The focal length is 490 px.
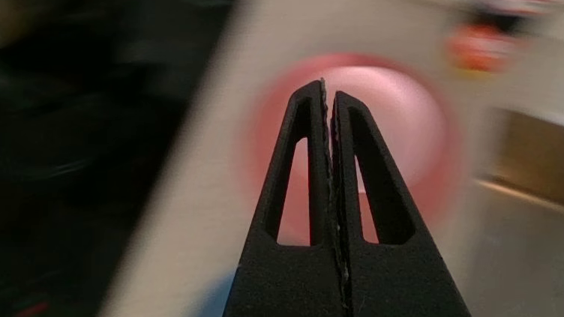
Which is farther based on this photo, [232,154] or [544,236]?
[544,236]

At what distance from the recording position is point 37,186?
47.4 cm

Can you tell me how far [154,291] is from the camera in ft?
1.47

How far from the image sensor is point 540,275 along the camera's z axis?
666 millimetres

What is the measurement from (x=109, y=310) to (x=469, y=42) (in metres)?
0.40

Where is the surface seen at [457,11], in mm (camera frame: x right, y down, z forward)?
(197, -165, 537)

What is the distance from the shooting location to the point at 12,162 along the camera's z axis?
482 millimetres

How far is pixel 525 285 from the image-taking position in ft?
2.18

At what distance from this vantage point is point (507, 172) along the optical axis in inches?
25.35

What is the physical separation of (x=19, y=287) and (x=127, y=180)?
0.13 metres

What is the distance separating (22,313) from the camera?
443mm

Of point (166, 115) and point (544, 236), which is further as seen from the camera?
point (544, 236)

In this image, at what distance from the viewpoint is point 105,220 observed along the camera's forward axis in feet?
1.52

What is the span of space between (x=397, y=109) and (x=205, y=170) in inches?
7.66

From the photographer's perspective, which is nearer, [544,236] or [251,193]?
[251,193]

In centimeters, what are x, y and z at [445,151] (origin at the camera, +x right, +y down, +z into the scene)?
(16.3, -0.7, 49.1)

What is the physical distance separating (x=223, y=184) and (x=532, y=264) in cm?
45.7

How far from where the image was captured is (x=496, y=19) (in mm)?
381

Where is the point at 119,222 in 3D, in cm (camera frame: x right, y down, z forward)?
(-15.3, 6.0, 46.4)

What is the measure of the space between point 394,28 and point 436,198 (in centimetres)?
19.4

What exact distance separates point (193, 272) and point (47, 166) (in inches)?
7.12
